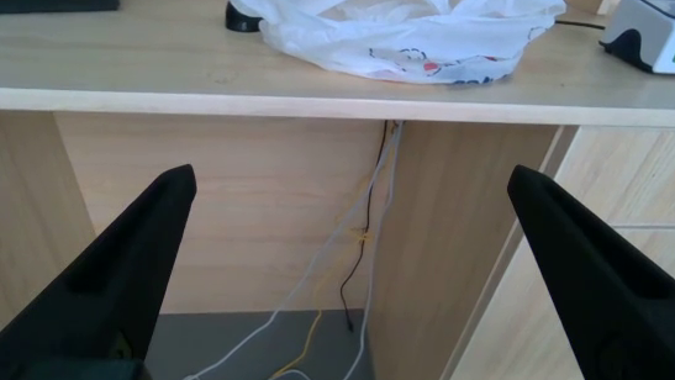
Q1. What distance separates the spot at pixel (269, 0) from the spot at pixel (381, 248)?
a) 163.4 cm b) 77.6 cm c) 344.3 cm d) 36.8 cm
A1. b

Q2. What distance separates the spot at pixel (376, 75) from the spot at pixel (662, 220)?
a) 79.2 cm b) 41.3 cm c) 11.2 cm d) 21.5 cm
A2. b

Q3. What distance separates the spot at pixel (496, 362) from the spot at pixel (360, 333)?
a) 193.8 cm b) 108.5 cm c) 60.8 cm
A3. c

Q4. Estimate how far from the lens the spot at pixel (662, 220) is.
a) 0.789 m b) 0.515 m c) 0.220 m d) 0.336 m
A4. b

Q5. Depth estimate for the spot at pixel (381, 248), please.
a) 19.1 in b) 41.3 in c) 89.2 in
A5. b

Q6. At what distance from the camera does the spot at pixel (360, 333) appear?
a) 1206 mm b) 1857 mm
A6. a

